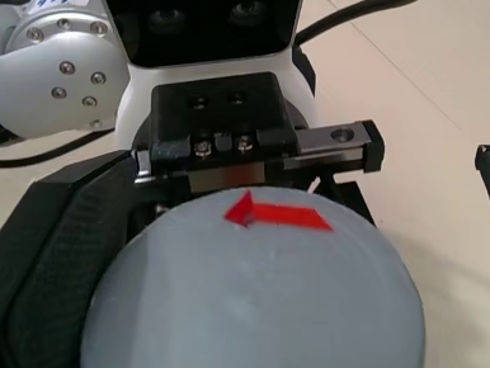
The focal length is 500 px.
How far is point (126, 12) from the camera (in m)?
0.110
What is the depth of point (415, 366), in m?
0.070
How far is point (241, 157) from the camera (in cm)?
12.4
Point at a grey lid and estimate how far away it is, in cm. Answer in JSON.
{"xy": [255, 314], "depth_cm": 6.8}
